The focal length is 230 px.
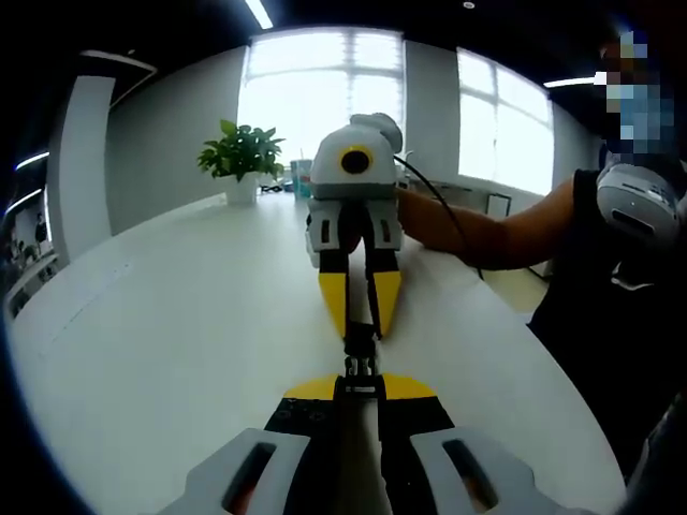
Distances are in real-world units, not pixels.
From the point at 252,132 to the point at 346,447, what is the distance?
39.42 inches

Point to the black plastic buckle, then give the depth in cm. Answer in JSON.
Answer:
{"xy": [361, 359], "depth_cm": 13.7}

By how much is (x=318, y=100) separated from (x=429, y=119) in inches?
45.90

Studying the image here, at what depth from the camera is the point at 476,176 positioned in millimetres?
2174

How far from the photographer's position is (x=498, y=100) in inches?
68.17

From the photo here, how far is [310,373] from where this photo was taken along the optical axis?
0.138 m

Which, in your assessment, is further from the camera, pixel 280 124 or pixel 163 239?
pixel 280 124

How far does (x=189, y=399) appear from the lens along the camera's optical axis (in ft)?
0.334

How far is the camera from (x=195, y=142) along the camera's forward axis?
1736 mm

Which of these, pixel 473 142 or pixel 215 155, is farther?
pixel 473 142

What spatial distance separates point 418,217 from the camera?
1.004 feet

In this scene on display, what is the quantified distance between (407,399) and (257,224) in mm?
510

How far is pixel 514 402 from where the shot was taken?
0.104 metres

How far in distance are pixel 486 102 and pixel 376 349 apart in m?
3.006

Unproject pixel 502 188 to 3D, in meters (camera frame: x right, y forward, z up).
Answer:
(1.812, 2.211, 1.007)

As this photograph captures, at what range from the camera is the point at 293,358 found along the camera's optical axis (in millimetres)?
150

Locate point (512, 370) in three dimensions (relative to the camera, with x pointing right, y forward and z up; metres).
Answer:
(0.120, 0.130, -0.076)

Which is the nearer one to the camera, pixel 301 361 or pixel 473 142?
pixel 301 361

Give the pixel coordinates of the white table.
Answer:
[161,354]
